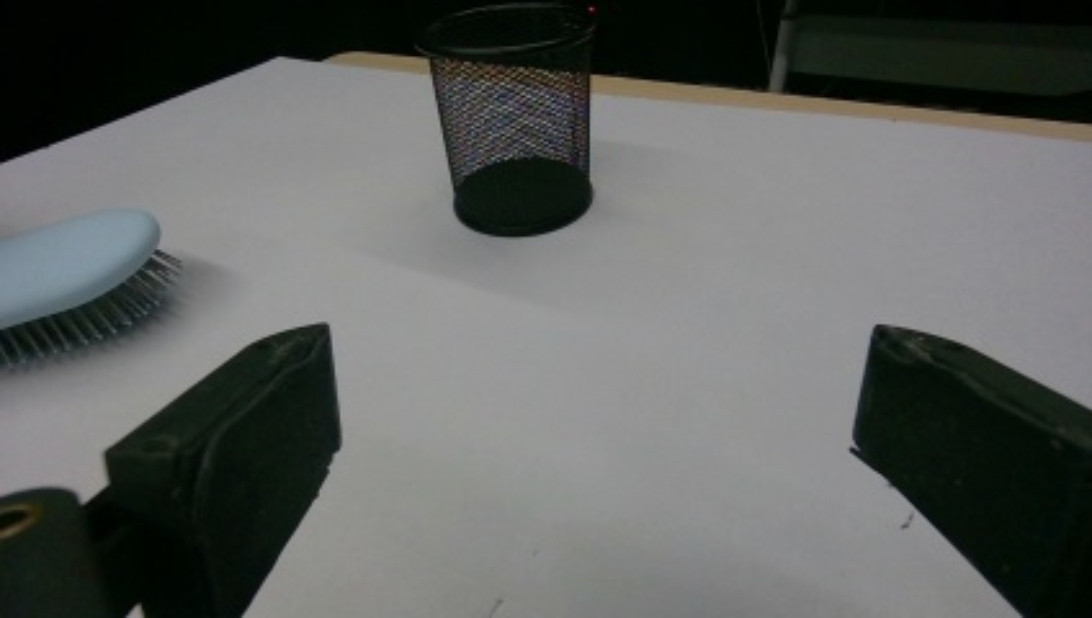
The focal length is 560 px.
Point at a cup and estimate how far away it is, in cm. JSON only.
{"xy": [506, 50], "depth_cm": 24.3}
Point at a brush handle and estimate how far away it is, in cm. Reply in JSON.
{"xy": [73, 258], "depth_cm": 25.3}
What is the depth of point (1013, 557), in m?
0.066
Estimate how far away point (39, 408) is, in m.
0.237
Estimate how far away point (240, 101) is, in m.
0.507
